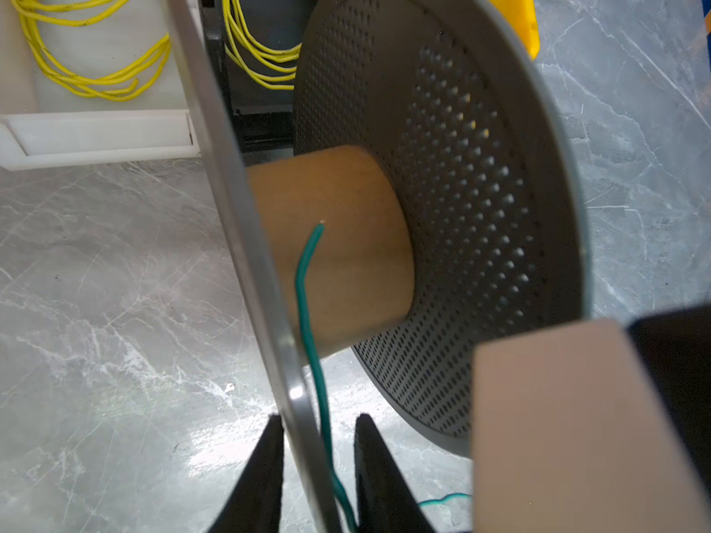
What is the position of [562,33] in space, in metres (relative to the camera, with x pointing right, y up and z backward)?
(0.237, 0.253, -0.376)

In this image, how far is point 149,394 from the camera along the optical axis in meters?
0.199

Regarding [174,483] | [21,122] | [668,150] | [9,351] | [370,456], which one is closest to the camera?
[370,456]

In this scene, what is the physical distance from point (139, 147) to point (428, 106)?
0.571 ft

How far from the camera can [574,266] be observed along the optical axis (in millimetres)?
85

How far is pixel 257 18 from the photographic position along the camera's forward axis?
228mm

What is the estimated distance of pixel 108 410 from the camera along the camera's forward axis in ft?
0.619

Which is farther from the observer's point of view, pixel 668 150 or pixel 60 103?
pixel 668 150

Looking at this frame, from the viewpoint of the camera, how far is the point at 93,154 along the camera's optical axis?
0.532ft

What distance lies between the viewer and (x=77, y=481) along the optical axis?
18.1 centimetres

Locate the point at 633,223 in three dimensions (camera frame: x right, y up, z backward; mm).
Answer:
(341, 51, -416)

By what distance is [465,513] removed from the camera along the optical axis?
11.99 inches

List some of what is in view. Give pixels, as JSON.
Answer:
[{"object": "green cable", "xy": [301, 296]}, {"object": "spool", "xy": [481, 184]}]

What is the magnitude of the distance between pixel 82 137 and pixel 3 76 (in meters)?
0.052

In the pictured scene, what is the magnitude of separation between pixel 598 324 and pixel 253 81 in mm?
241

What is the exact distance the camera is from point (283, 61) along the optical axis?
224 millimetres

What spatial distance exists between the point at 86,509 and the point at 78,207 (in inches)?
7.57

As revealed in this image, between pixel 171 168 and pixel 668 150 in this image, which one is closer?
pixel 171 168
